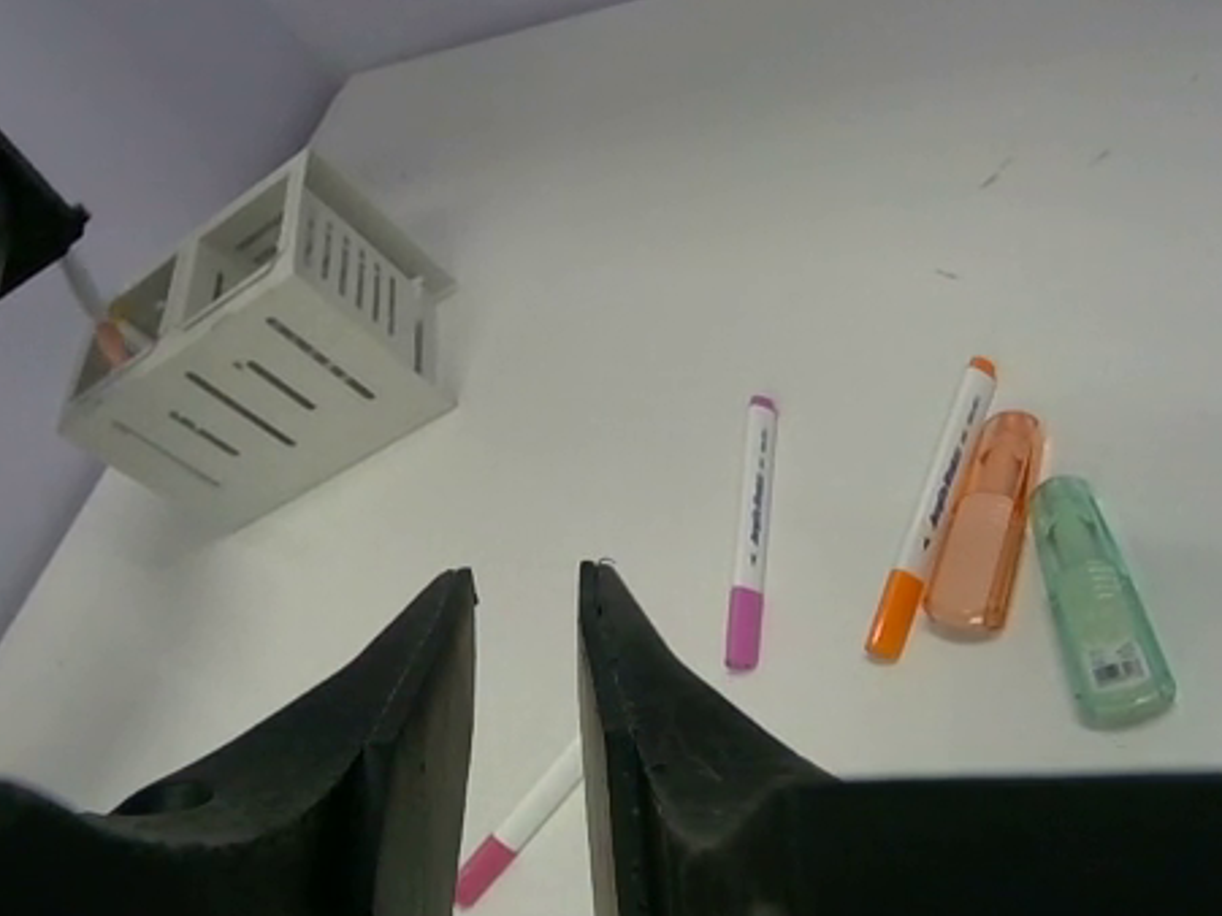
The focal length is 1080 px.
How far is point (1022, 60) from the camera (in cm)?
48.4
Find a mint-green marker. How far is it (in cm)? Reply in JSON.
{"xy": [1114, 665], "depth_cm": 31.3}
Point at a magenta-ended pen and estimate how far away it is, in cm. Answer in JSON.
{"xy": [760, 421], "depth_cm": 46.1}
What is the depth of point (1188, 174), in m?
0.402
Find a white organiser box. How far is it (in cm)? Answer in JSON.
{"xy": [291, 318], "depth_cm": 54.9}
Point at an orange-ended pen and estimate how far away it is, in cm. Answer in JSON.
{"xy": [903, 584], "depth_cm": 37.4}
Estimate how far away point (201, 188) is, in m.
0.891
